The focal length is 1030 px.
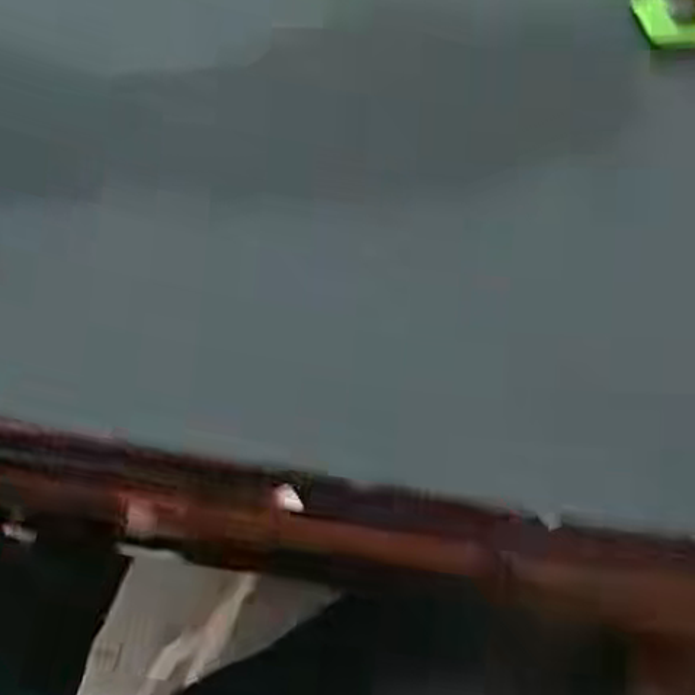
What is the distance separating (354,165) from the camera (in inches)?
17.52

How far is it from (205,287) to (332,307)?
6.5 cm

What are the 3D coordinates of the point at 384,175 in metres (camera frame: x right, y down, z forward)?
(0.016, -0.075, 0.441)

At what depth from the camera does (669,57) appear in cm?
35.3

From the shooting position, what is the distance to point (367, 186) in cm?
44.8

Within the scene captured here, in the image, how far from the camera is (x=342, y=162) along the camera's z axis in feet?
1.468

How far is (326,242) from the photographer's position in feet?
1.566

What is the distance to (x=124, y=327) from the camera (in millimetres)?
518

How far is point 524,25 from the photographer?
1.245 feet

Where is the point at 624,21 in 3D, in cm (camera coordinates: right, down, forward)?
(9.9, -11.7, 36.0)

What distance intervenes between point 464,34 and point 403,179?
7.2 centimetres

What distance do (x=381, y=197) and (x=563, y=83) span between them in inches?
4.05

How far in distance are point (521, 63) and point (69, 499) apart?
228mm

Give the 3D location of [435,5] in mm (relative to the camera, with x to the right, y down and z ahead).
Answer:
(34, -133, 393)

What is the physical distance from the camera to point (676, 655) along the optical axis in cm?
54.6

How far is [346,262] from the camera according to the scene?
478 mm
